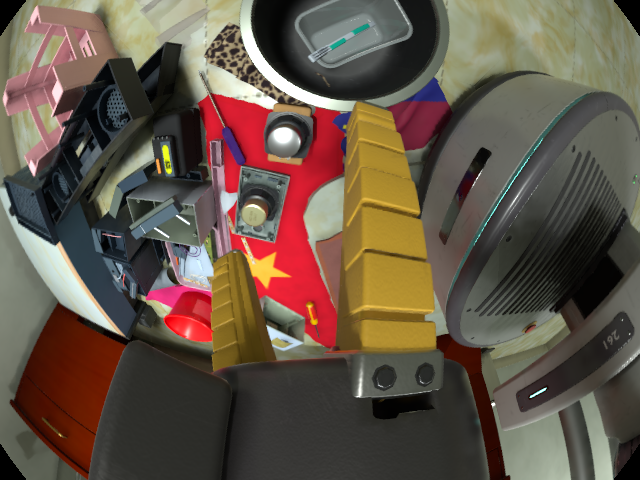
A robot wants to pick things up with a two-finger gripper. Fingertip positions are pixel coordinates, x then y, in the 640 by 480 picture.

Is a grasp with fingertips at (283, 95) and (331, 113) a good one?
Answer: No

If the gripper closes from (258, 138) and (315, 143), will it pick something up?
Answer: Yes

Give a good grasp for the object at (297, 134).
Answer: [[259, 137], [315, 141]]

